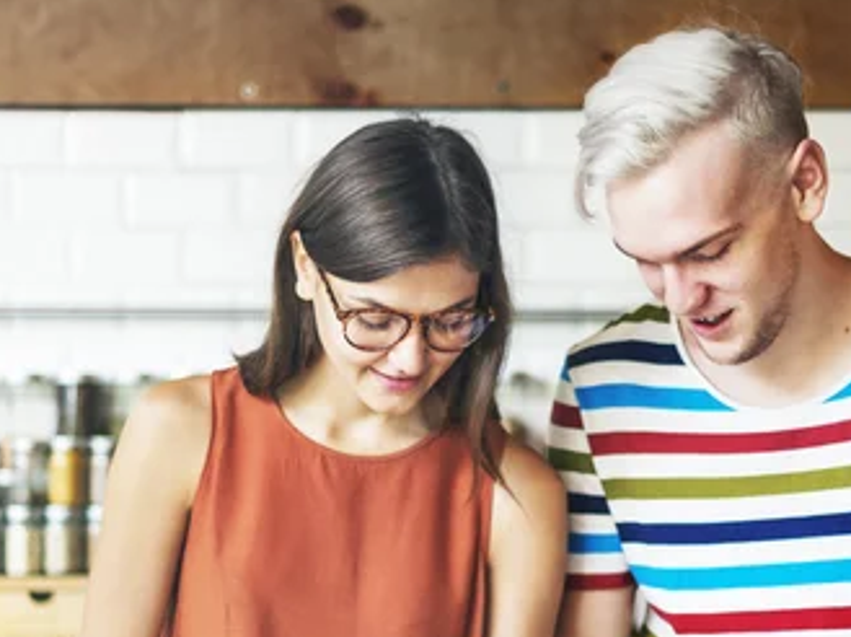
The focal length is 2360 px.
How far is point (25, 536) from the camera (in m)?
5.211
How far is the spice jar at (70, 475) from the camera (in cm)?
520.7
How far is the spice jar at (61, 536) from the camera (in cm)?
520.7
